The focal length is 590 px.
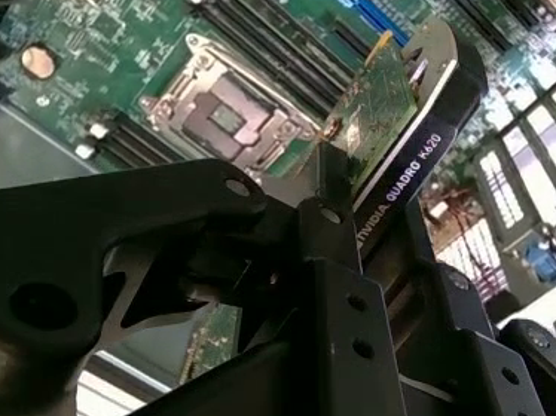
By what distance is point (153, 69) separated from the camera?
0.388 m

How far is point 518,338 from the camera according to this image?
0.108 meters

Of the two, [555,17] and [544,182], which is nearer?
[544,182]

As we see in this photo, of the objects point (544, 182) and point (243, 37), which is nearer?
point (544, 182)

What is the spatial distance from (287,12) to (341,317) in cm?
30.6

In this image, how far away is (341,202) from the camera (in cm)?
12.4

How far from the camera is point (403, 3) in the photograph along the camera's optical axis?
1.142 feet

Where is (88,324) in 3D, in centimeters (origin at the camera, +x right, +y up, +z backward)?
(-2.2, -1.4, -7.1)

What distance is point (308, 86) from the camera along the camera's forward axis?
38.0 centimetres

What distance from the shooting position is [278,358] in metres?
0.083

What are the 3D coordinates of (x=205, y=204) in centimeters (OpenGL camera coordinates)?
(-1.2, 0.1, -10.0)

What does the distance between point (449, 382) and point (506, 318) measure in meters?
0.213

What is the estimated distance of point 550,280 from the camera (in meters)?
0.278

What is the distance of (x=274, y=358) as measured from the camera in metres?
0.083

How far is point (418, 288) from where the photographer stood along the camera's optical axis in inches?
4.45

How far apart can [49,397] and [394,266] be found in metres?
0.075

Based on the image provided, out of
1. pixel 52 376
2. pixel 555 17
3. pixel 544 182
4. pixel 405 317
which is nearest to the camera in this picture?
pixel 52 376

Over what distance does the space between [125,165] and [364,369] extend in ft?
1.224

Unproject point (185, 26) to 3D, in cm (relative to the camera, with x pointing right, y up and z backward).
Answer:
(-5.7, 11.3, -37.1)

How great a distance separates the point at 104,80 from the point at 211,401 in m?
0.357

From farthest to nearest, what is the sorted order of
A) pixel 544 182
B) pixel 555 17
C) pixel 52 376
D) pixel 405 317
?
1. pixel 555 17
2. pixel 544 182
3. pixel 405 317
4. pixel 52 376

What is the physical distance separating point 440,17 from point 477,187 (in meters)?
0.114

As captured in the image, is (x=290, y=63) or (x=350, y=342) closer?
(x=350, y=342)
